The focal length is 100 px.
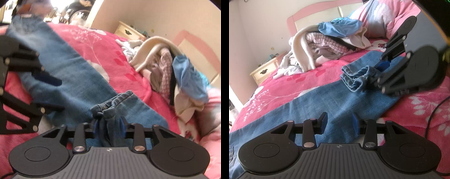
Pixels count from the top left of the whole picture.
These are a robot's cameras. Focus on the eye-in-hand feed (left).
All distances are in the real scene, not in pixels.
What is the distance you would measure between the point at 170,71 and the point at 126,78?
158mm

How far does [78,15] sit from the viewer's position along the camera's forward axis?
133.2 cm

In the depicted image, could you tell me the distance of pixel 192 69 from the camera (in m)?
0.315

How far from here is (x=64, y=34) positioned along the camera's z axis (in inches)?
13.90

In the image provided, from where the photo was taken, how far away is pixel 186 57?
0.319 metres

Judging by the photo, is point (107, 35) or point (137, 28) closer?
point (107, 35)

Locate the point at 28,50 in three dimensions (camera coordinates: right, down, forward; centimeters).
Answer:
(-11.8, -6.3, 10.6)

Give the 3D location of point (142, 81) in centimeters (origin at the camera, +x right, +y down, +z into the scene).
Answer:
(12.3, -4.5, 37.0)

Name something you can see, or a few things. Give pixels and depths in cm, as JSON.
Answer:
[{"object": "light blue garment", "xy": [189, 77], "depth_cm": 27.6}]

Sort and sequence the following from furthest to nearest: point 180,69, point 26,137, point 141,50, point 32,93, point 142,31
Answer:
point 142,31, point 141,50, point 180,69, point 32,93, point 26,137

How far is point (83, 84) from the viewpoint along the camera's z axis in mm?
211

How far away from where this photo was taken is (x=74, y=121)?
156mm

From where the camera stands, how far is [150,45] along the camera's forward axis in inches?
14.58

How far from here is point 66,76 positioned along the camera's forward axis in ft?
0.673

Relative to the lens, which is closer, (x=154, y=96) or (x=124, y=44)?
(x=154, y=96)

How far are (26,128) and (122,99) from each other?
0.523 ft

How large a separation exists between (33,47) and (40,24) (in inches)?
7.70

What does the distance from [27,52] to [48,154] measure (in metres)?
0.138
